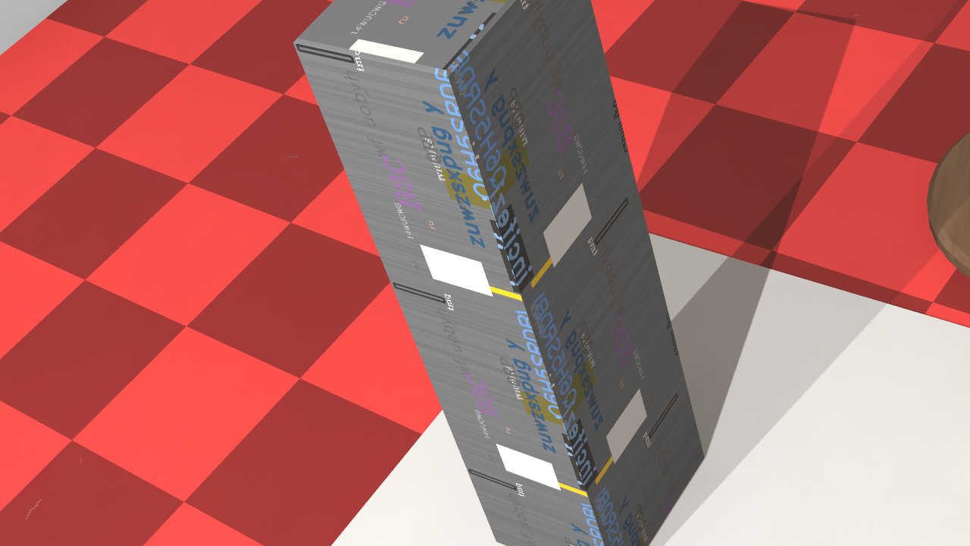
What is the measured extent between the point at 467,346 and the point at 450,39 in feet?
0.292

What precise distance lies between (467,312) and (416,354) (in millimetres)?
143

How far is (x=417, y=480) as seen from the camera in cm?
47.9

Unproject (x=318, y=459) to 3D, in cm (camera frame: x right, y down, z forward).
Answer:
(-5.0, 5.6, 49.6)

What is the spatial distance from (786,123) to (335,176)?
16.0 cm

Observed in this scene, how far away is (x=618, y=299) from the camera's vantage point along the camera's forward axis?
39.5cm

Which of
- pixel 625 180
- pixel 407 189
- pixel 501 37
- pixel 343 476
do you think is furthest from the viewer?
pixel 343 476

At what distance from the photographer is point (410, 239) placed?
0.367 m

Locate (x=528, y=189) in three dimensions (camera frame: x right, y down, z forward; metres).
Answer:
(0.009, -0.018, 0.350)

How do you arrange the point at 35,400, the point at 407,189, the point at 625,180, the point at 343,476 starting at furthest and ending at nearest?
the point at 35,400
the point at 343,476
the point at 625,180
the point at 407,189

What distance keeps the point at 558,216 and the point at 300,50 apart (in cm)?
6.8

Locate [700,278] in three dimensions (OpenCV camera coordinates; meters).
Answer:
(0.066, 0.002, 0.508)

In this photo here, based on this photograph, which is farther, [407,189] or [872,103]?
[872,103]

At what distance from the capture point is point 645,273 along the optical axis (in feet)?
1.322

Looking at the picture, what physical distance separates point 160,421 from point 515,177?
0.221m

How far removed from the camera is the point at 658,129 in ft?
1.854

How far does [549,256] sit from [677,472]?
0.352ft

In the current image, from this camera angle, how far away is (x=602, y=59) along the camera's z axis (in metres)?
0.362

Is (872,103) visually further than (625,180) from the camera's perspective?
Yes

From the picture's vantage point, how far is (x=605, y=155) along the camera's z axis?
0.373 metres

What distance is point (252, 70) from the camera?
0.651 meters

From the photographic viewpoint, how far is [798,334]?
482mm
